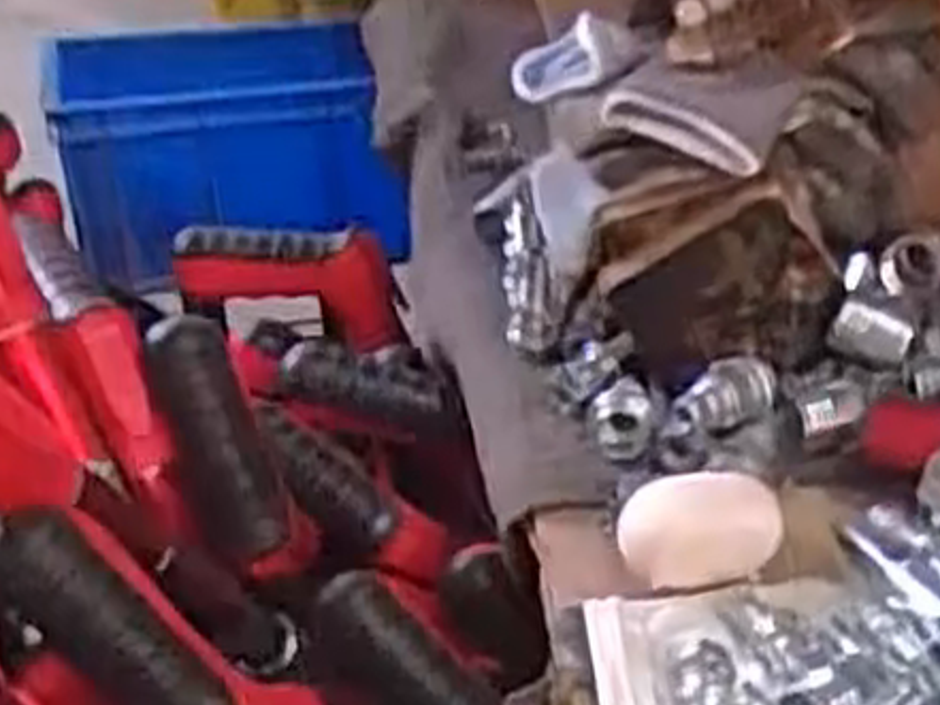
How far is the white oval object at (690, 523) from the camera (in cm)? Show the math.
Edge pixels: (615, 531), (784, 531)
Physical span ≈ 6.5 cm
Span in pixels = 784 − 615 = 169 px
Focal length ≈ 1580 px
Depth = focal length × physical span / span in pixels = 1580 × 6.5 / 169 = 60.8 cm
